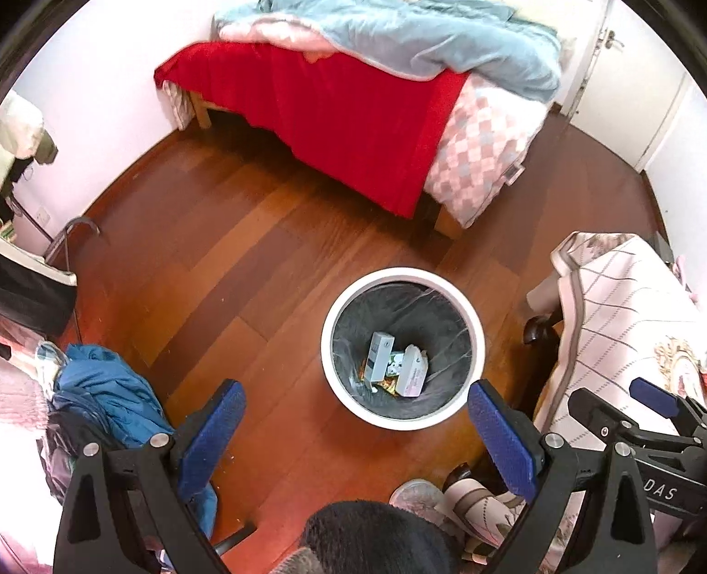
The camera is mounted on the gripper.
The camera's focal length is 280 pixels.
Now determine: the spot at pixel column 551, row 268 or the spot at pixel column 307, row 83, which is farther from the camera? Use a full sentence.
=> Of the spot at pixel column 551, row 268 and the spot at pixel column 307, row 83, the one farther from the camera is the spot at pixel column 551, row 268.
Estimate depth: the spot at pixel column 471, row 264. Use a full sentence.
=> The camera sees the spot at pixel column 471, row 264 at a depth of 79.2 cm.
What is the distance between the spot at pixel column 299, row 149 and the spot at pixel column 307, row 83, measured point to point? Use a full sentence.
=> In the real scene, the spot at pixel column 299, row 149 and the spot at pixel column 307, row 83 are separated by 24.1 cm, point to point.
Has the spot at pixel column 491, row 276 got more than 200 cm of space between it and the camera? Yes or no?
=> No
